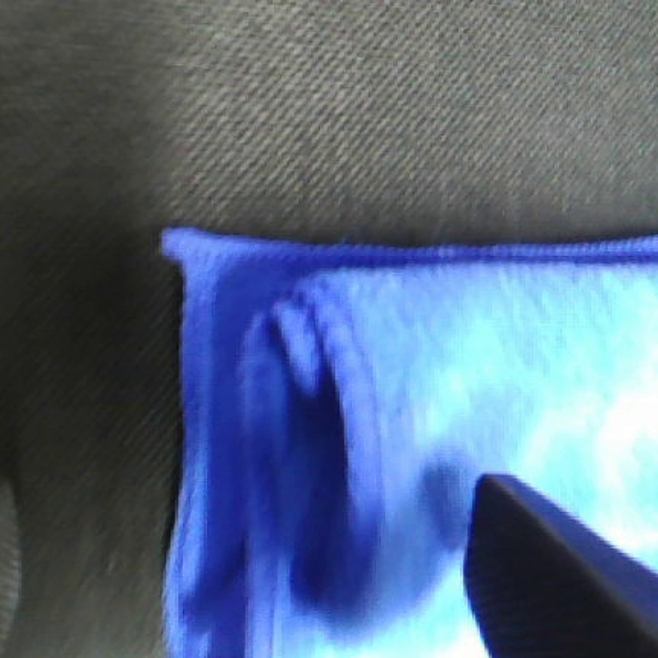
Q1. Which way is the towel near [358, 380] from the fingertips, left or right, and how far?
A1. For the towel near [358, 380]: 0.8 in right.

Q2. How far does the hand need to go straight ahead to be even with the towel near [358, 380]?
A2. Approximately 0.4 in.

